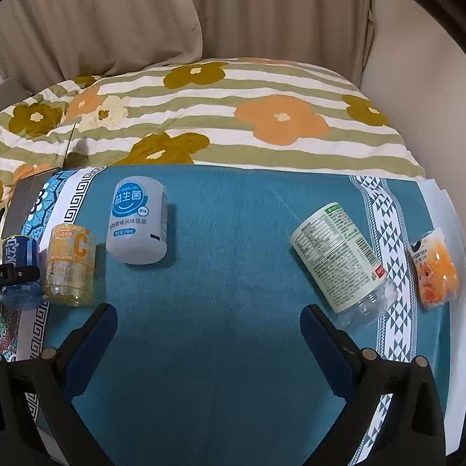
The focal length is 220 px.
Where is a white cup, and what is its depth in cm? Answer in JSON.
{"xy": [138, 222], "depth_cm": 18.8}
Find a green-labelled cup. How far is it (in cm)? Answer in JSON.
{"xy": [342, 258], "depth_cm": 15.2}
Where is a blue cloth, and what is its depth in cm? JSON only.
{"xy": [224, 222], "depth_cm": 24.2}
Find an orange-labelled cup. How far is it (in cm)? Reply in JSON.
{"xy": [72, 265], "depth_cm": 18.9}
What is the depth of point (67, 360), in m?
0.062
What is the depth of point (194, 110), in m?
0.627
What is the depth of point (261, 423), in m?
0.153
